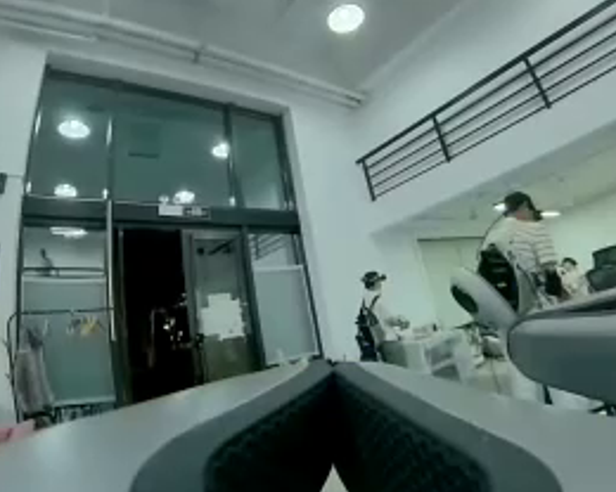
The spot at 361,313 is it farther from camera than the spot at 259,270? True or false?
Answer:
False
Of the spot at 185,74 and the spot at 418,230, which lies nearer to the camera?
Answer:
The spot at 185,74
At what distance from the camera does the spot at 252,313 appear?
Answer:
~15 ft
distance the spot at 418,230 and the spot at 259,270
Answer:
~11 ft
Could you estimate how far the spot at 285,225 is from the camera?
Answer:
~17 ft
